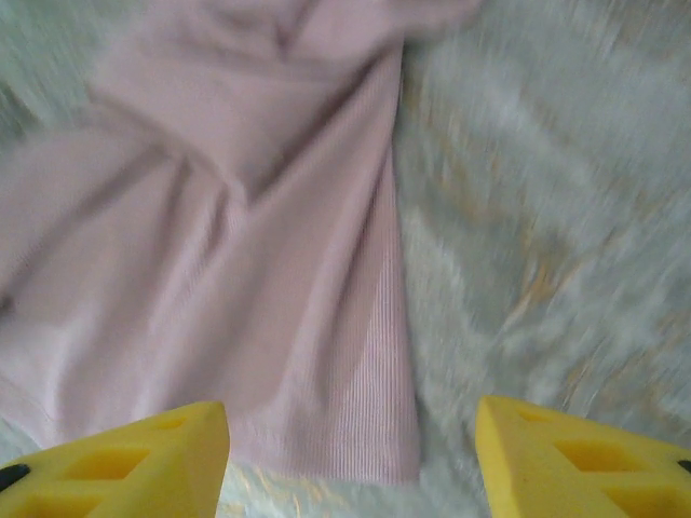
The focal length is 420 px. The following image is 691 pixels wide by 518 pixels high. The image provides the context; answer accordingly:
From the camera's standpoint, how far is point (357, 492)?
0.175 m

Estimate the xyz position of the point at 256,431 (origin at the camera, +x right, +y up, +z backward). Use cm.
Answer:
(-4.1, -7.7, -18.8)

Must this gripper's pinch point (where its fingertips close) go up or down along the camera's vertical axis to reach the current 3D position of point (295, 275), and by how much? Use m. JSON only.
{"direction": "up", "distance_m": 0.028}

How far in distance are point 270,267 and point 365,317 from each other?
0.051m

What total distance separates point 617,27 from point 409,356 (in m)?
0.168

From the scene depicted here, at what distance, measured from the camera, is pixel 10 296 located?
22.6 centimetres

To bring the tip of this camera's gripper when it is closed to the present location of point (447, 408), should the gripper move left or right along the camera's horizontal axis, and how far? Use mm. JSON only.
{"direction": "right", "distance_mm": 40}

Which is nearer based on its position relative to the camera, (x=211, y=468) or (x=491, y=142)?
(x=211, y=468)

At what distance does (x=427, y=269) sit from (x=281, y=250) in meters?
0.068

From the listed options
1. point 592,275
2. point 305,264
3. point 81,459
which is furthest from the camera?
point 305,264

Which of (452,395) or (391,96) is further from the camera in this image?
(391,96)

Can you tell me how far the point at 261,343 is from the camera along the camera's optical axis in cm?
19.4

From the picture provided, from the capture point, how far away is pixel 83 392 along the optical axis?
0.692 ft

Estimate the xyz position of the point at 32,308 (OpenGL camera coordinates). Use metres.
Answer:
(-0.169, -0.026, -0.224)

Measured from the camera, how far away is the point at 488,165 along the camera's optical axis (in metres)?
0.184

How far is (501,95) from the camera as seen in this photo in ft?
0.616

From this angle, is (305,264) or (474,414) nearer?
(474,414)

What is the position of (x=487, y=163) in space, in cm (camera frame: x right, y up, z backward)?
(6.2, 4.2, -18.5)

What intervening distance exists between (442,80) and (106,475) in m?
0.193

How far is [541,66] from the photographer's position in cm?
18.6

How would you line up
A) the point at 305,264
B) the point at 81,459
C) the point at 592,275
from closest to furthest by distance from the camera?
the point at 81,459
the point at 592,275
the point at 305,264

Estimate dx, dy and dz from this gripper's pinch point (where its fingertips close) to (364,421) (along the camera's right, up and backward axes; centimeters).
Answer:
(0.6, -3.3, -8.5)

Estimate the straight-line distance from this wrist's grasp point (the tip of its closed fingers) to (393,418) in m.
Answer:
0.090

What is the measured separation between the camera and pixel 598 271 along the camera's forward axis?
0.168 meters

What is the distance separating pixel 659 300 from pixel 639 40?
0.111 m

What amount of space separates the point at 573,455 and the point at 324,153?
163 mm

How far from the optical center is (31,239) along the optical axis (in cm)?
22.4
